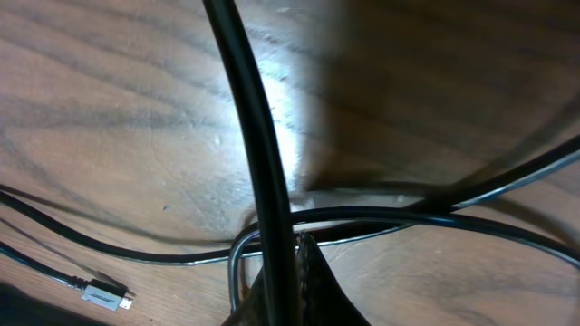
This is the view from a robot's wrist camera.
From this vantage point, how far off is the point at column 303, row 81?
Answer: Around 8 cm.
Can you tell how far the point at column 164, row 310 is from the camera?
Answer: Around 18 cm.
Estimate the camera's range to the point at column 364, row 256.
Answer: Around 11 cm.
what is distance of the point at column 421, row 273 to the camera
Answer: Around 11 cm.
How far does the point at column 402, row 277 sit from the point at column 322, row 93?
Answer: Around 8 cm.
